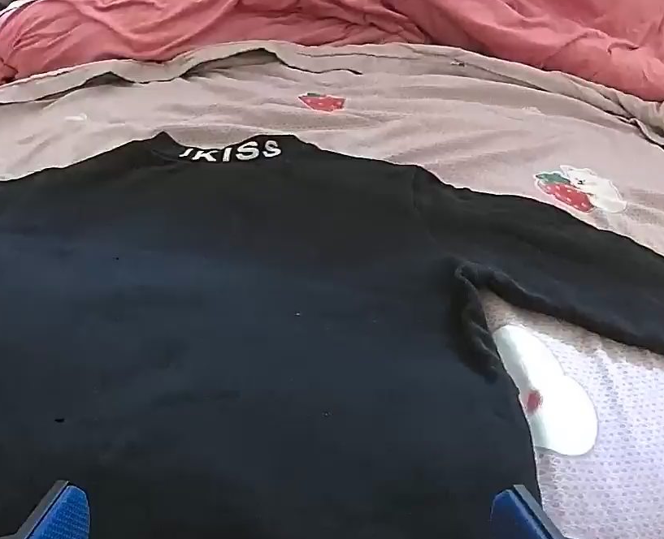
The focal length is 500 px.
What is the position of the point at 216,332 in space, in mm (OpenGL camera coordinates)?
(-66, -35, -278)

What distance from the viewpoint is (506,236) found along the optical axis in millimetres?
368

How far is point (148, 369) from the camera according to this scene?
25.0cm

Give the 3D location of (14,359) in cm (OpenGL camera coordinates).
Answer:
(-18.6, -4.7, -24.7)

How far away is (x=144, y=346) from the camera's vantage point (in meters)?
0.26

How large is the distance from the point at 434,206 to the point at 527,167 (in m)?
0.15

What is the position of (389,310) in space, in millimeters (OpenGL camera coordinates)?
(35, -24, -301)

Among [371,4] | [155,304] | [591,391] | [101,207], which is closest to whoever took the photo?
[591,391]

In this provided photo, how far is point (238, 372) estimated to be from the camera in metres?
0.25

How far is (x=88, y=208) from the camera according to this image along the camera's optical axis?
1.272 feet

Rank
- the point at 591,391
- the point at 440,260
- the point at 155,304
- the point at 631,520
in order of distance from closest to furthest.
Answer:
the point at 631,520 → the point at 591,391 → the point at 155,304 → the point at 440,260

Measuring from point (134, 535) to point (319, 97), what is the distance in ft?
1.67

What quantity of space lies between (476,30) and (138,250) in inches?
23.25

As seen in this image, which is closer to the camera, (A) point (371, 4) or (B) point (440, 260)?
(B) point (440, 260)

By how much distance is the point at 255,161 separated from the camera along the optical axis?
44.7 cm

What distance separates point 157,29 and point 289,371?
0.62 m

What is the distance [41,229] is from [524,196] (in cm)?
42.2

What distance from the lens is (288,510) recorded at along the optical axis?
0.19 meters

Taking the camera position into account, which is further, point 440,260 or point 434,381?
point 440,260

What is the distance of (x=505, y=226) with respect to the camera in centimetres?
37.5

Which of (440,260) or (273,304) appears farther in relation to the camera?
(440,260)

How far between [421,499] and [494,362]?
9.6 cm

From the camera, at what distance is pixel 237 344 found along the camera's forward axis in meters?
0.27
